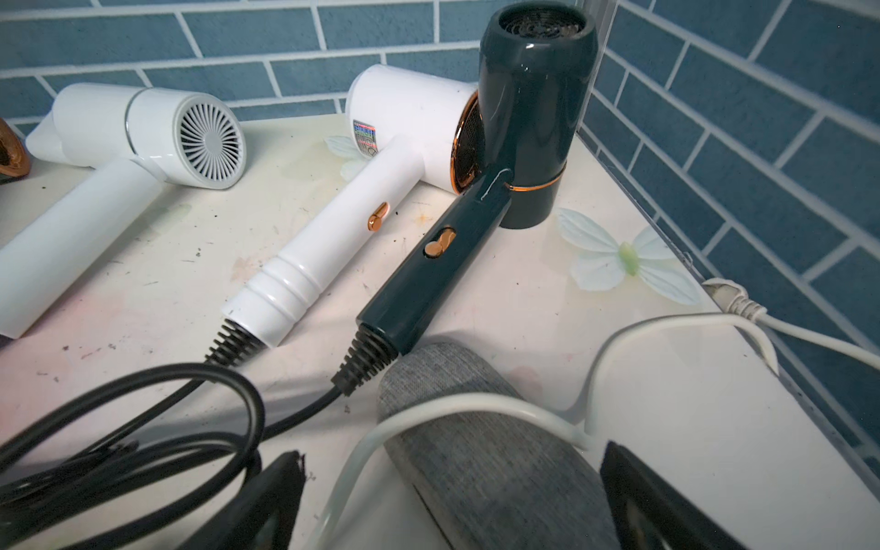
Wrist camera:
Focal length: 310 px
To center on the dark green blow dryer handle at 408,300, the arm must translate left.
